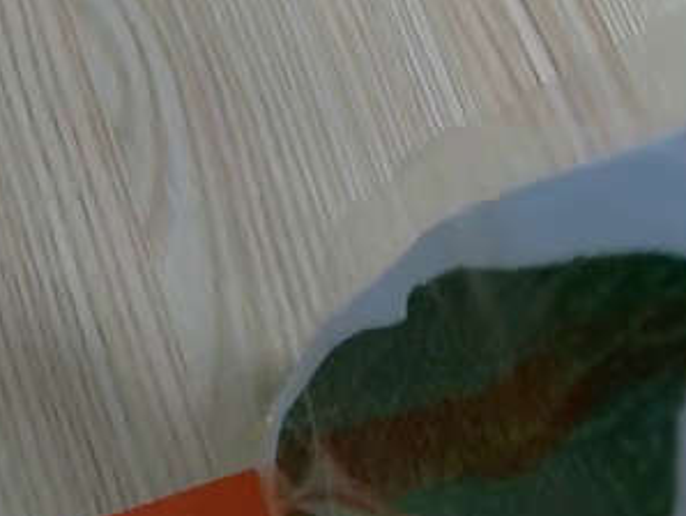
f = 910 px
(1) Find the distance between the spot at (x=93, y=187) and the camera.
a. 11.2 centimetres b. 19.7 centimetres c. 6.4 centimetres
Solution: b
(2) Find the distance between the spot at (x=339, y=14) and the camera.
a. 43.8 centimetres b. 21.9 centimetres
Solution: b
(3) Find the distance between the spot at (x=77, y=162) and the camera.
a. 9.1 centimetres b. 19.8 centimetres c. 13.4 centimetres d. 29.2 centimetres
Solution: b
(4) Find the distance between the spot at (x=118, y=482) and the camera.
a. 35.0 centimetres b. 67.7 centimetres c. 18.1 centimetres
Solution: c
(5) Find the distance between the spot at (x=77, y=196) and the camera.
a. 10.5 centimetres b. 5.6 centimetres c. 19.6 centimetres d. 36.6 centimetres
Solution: c
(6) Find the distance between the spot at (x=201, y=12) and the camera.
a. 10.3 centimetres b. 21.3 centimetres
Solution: b
